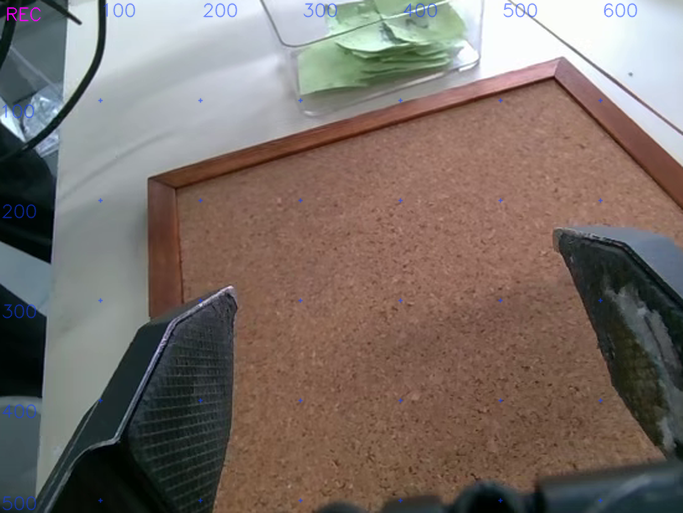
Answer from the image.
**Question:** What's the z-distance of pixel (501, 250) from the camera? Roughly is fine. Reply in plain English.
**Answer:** From the viewpoint of this photo, pixel (501, 250) is 0.25 meters away.

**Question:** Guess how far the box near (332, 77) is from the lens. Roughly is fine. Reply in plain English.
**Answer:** The photo places the box near (332, 77) at a depth of 0.36 meters.

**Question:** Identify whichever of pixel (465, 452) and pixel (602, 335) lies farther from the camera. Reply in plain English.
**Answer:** Between pixel (465, 452) and pixel (602, 335), the greater distance from the camera belongs to pixel (465, 452).

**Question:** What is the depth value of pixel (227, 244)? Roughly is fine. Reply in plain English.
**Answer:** The z-distance from the camera to pixel (227, 244) is 0.28 meters.

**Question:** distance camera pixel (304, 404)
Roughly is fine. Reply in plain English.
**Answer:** The distance between the camera and pixel (304, 404) comes out to 0.21 meters.

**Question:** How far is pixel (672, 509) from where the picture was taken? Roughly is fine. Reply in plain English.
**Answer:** The photo places pixel (672, 509) at a depth of 0.04 meters.

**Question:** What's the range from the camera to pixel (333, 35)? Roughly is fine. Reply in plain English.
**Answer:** Pixel (333, 35) lies at roughly 0.38 meters from the camera.

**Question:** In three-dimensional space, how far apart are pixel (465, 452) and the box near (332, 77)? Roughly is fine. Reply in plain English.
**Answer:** The box near (332, 77) lies at a distance from pixel (465, 452) of about 0.28 meters.

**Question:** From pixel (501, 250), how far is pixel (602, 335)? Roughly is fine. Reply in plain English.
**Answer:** A string stretched from pixel (501, 250) to pixel (602, 335) would measure 0.16 meters.

